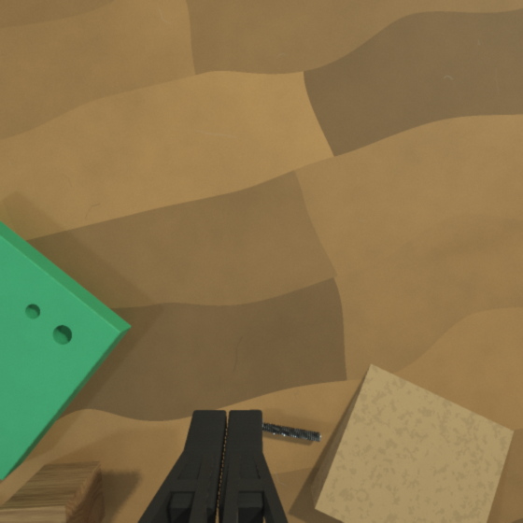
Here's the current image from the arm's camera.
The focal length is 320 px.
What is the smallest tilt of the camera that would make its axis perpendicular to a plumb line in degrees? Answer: 88 deg
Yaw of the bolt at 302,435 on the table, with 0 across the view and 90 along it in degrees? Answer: 10 deg
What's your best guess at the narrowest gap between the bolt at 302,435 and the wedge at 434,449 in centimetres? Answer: 0.8 cm
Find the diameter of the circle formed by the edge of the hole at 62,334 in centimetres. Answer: 1.0 cm
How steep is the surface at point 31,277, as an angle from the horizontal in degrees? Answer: 0 deg
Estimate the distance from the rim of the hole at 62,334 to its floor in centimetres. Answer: 0.6 cm
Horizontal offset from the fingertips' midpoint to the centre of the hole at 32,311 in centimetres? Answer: 10.7 cm
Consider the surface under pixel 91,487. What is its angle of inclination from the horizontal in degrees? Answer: 90 deg
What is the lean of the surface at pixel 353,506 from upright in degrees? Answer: 79 deg
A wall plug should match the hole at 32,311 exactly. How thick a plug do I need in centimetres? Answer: 0.8 cm
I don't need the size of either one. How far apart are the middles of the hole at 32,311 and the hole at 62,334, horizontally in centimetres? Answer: 1.9 cm
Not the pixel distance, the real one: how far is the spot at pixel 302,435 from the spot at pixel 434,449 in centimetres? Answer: 7.0 cm
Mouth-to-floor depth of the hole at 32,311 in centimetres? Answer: 0.4 cm
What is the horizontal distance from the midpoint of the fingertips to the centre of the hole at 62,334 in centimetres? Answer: 9.1 cm
